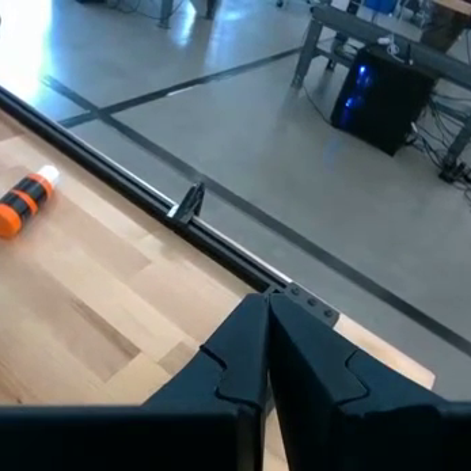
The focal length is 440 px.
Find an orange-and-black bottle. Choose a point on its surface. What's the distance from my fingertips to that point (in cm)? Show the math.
Where the fingertips would meet: at (277, 315), depth ≈ 10.9 cm
Orange-and-black bottle: at (11, 212), depth ≈ 44.1 cm
Forward = object depth − fingertip depth = 44.1 − 10.9 = 33.2 cm
Right of the fingertips ≈ -23.4 cm
Down from the fingertips ≈ -4.6 cm
Straight-line distance = √(forward² + right² + down²) = √(33.2² + (-23.4)² + (-4.6)²) = 40.9 cm
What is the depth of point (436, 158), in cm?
282.5
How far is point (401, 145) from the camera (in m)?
2.75
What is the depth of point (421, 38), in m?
2.69
